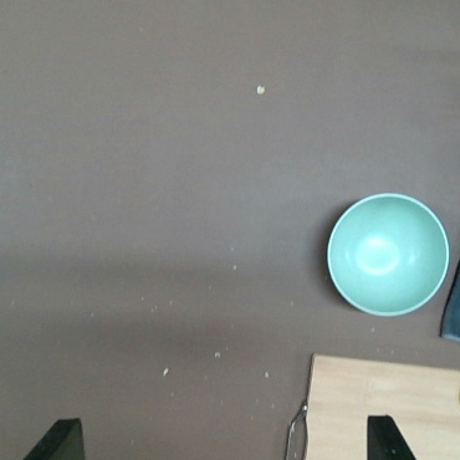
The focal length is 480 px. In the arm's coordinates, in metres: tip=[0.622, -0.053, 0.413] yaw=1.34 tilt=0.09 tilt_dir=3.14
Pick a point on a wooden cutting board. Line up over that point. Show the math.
Wooden cutting board: pixel (351, 391)
Going straight down, the gripper lands at: (254, 290)
Offset right in the picture: about 0.113 m
Offset up in the picture: about -0.118 m
Picture right, in the arm's axes = (cos(yaw), sin(yaw)) = (cos(1.34), sin(1.34)) = (0.229, 0.973)
Picture up, in the arm's axes = (-sin(yaw), cos(yaw)) = (-0.973, 0.229)
Move = offset right * picture right + offset up * picture up = 0.113 * (0.229, 0.973) + (-0.118) * (-0.973, 0.229) = (0.141, 0.083) m
Goal = tip + move = (0.622, -0.053) + (0.141, 0.083) = (0.763, 0.030) m
Distance to move = sqrt(0.141^2 + 0.083^2) = 0.164 m
Lined up to begin with (within 0.02 m)? 0.164 >= 0.02, so no
